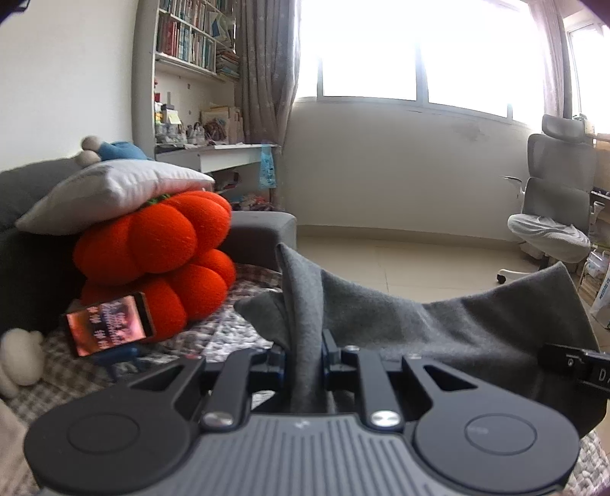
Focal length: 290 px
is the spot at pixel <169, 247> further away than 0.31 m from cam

yes

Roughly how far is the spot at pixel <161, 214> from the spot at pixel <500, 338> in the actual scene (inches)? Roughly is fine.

21 in

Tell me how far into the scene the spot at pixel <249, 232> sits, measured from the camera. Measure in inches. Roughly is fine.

28 in

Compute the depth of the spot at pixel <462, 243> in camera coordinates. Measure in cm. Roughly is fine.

206 cm

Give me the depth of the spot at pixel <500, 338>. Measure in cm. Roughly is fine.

18 cm

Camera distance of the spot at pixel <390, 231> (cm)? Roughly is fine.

216 cm

